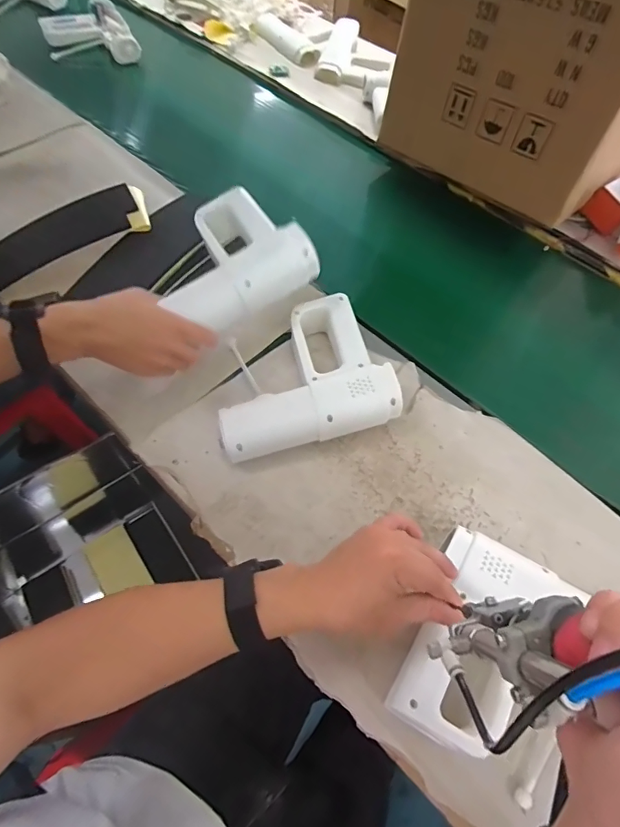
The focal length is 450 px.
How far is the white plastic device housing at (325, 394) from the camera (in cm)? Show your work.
Opposite edges: (219, 426), (396, 374)
Real span ≈ 22.6 cm
Apparent span = √((396 − 219)² + (426 − 374)²) = 184 px
Depth = focal length × real span ÷ apparent span = 450 × 22.6 ÷ 184 = 55.3 cm
